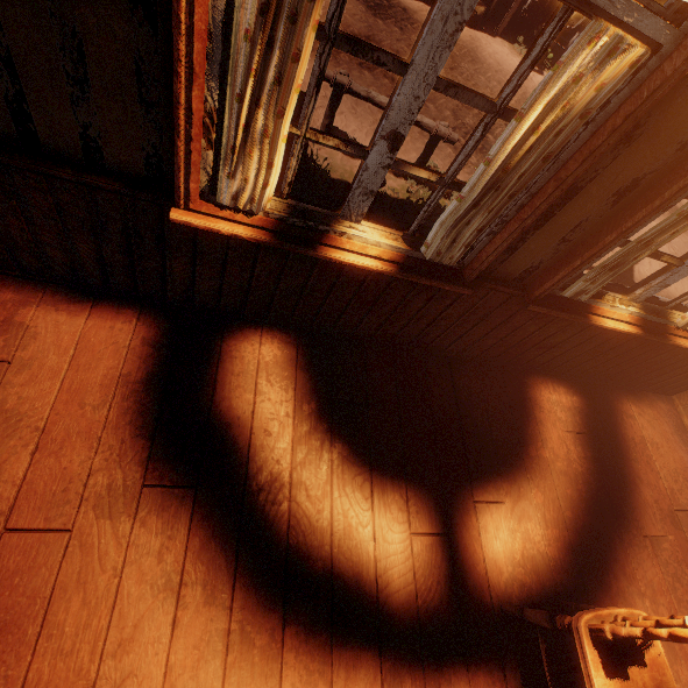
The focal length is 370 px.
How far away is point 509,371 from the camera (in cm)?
314

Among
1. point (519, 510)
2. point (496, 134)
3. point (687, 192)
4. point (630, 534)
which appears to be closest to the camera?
point (687, 192)

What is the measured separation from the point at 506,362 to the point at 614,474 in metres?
1.21

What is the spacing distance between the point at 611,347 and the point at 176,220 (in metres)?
3.14

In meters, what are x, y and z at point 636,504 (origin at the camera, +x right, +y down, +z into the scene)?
(2.28, 1.26, 2.94)

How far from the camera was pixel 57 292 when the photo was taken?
6.94 feet

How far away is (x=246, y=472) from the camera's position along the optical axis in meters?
2.02

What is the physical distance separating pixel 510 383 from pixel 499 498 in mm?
967

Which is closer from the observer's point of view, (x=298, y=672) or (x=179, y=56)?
(x=179, y=56)

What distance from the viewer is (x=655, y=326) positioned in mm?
2591

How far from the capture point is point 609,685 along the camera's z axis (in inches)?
64.7

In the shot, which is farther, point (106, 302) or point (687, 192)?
point (106, 302)

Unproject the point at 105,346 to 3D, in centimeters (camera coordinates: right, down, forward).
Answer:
(-134, 2, 207)

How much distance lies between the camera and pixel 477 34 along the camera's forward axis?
11.0 meters

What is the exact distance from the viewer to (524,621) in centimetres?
218

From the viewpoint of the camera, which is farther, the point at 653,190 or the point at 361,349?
the point at 361,349

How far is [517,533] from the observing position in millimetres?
2437

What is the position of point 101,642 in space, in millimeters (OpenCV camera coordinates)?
(-993, 1224, 1506)

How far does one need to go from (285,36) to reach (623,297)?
247 centimetres

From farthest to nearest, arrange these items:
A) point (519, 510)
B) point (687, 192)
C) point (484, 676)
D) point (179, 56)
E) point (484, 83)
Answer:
point (484, 83) → point (519, 510) → point (484, 676) → point (687, 192) → point (179, 56)

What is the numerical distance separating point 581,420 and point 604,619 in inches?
67.6

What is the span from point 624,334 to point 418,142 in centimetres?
520

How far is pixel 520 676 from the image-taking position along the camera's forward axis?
2.02 metres
